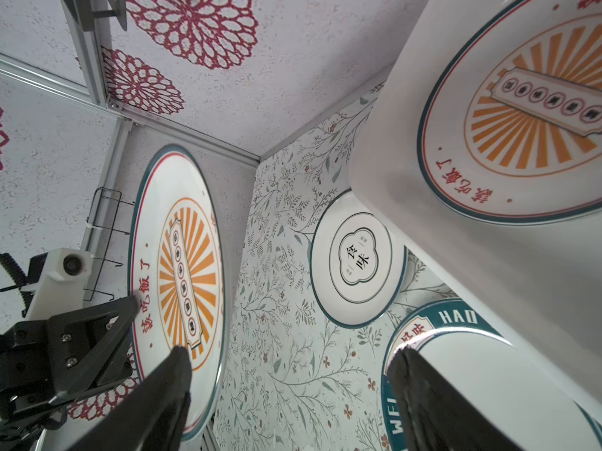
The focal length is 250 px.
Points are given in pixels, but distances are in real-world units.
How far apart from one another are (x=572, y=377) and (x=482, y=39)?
10.27 inches

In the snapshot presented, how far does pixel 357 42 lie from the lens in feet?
1.286

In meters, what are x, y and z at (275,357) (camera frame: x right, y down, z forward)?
(-0.050, 0.238, 0.491)

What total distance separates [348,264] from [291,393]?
234 millimetres

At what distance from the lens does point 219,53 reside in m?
0.448

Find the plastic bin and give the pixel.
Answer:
(445,241)

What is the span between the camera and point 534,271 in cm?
20.0

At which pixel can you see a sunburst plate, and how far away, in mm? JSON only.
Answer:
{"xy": [179, 281], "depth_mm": 191}

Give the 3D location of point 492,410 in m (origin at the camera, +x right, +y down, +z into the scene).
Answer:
(0.154, 0.139, 0.209)

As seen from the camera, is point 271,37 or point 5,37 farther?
point 5,37

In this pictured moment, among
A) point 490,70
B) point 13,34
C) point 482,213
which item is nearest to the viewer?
point 482,213

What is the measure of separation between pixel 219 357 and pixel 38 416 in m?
0.196

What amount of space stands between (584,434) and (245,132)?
0.732 metres

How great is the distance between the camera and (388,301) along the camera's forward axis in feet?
0.990

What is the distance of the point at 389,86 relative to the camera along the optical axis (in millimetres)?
274

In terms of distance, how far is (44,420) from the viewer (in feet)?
0.698

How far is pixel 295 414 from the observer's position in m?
0.407

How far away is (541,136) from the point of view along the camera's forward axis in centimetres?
19.5

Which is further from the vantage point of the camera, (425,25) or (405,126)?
(405,126)
